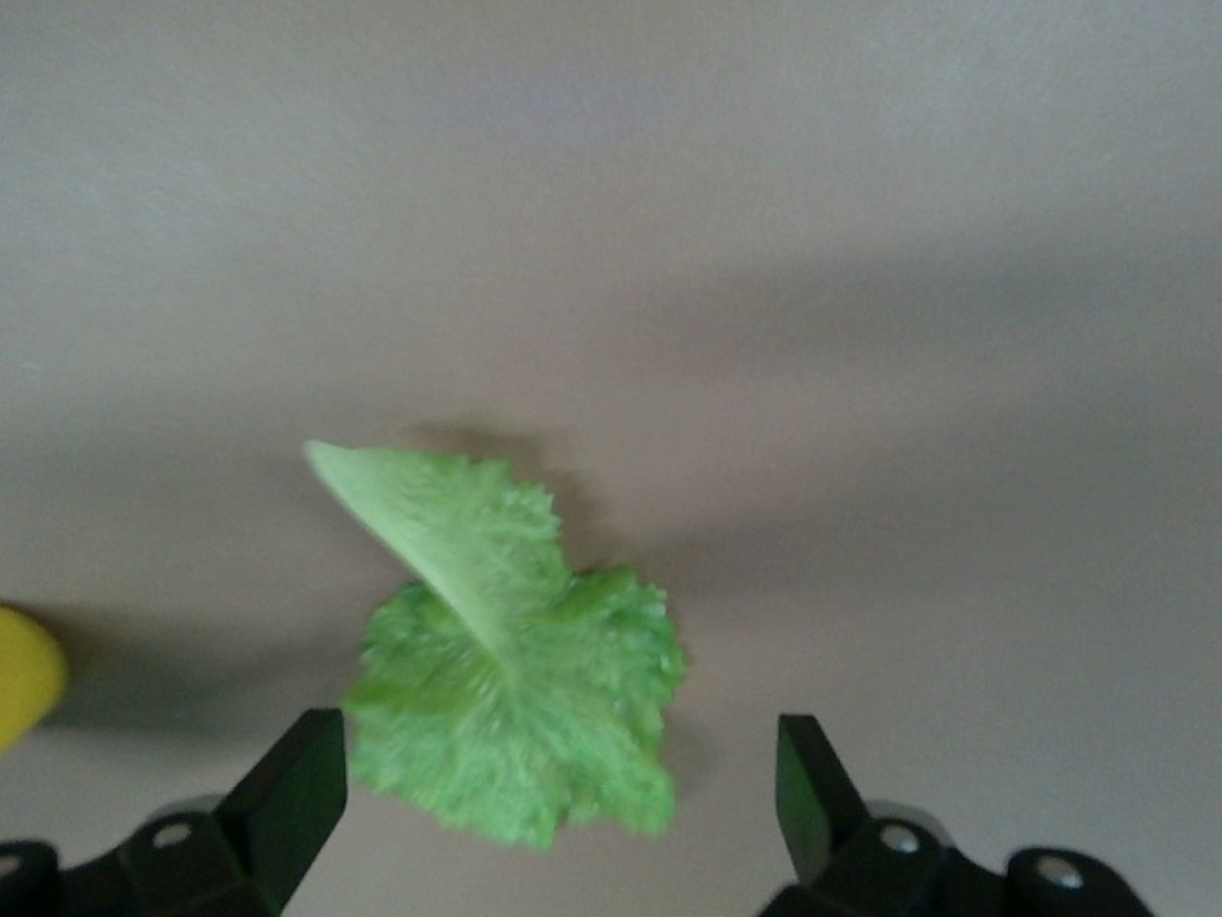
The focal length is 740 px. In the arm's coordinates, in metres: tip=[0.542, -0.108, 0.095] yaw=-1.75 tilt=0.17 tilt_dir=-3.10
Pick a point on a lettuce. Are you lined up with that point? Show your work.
Lettuce: at (505, 660)
Spot straight below the gripper: (569, 583)
Error right in the image ≈ -0.021 m
Error up in the image ≈ -0.019 m
Image right, in the arm's axes = (cos(yaw), sin(yaw)) = (cos(-1.75), sin(-1.75)) = (-0.178, -0.984)
Image up, in the arm's axes = (-sin(yaw), cos(yaw)) = (0.984, -0.178)
Move = error right * image right + error up * image up = -0.021 * (-0.178, -0.984) + (-0.019) * (0.984, -0.178) = (-0.015, 0.024) m
Target = tip + move = (0.542, -0.108) + (-0.015, 0.024) = (0.527, -0.084) m
Distance to move = sqrt((-0.015)^2 + 0.024^2) = 0.028 m
Lined up (within 0.02 m)? 0.028 >= 0.02, so no
